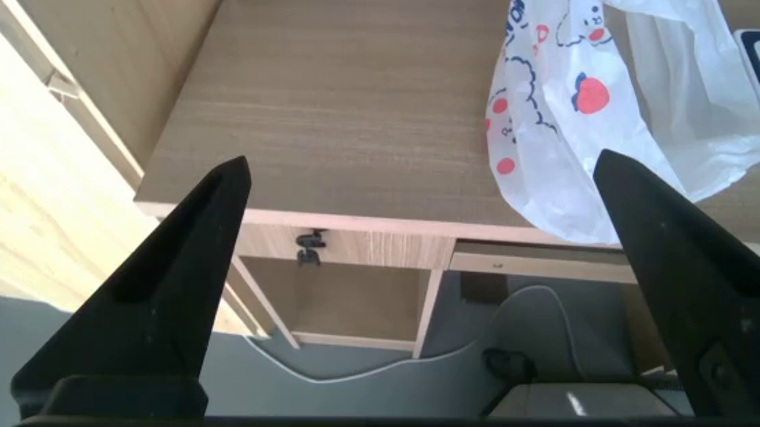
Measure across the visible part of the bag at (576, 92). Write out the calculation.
Actual size ≈ 25.4 cm
Edge pixels: (488, 142), (721, 12)
Size in pixels = sqrt((721 - 488)^2 + (142 - 12)^2) = 267 px
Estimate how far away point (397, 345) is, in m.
0.98
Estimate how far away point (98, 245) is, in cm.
67.2
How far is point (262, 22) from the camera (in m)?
0.59
